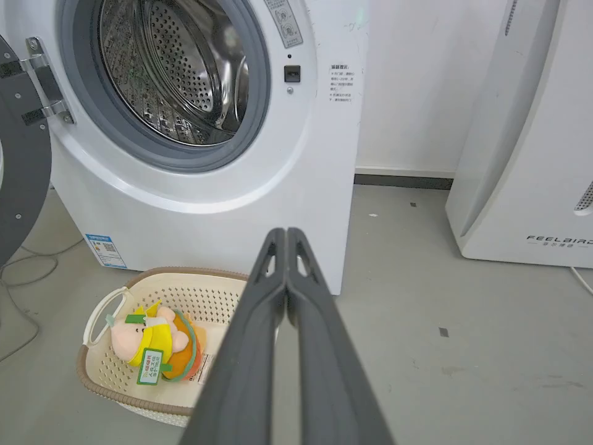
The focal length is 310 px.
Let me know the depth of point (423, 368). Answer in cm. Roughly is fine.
I'd estimate 59 cm.
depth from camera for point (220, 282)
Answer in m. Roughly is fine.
Maybe 0.58 m.
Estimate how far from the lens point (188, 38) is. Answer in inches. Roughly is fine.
29 in from the camera.
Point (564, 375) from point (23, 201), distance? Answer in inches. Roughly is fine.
It comes to 39 in.
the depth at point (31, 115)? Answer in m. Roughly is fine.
0.45 m, roughly.
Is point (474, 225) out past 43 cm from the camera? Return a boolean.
True
